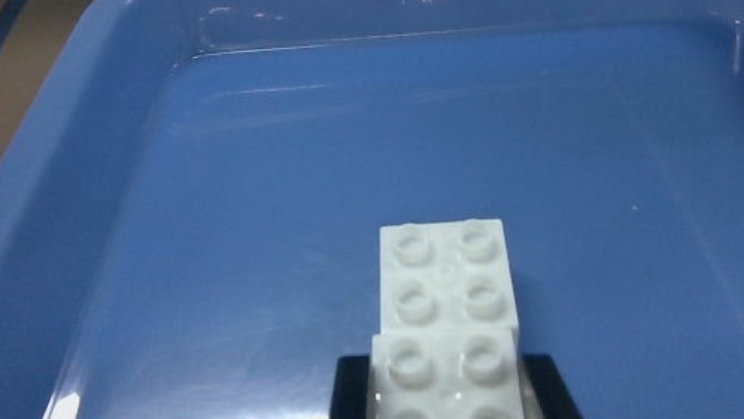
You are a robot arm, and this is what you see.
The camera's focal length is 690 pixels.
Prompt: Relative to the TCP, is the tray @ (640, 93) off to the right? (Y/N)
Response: Y

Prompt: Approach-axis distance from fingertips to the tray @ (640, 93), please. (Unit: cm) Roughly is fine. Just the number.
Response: 9

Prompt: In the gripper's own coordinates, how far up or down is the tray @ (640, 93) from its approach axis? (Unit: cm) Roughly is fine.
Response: up: 7

